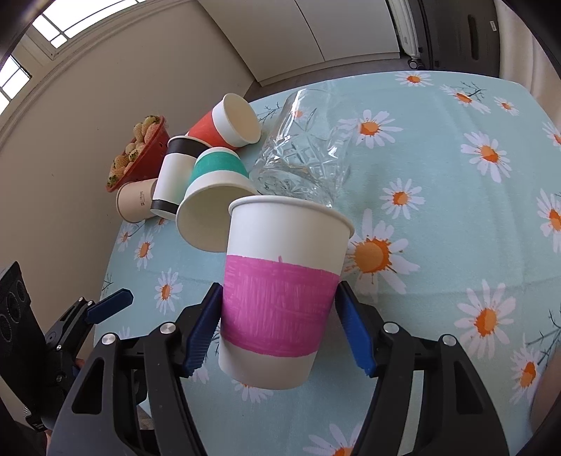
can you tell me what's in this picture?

a black gripper is around a white cup with a pink band, above a table with a light blue daisy-print cloth, with more cups, a clear glass and a red bowl of nuts behind it.

Which of pixel (376, 198) or the pink-banded white paper cup at pixel (280, 294) is the shorter distance from the camera?

the pink-banded white paper cup at pixel (280, 294)

How far is pixel (242, 272) from where the picture was taken?

~9.7 centimeters

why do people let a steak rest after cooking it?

resting helps the meat hold on to its juices when you cut it.

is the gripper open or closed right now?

partly open, around a cup

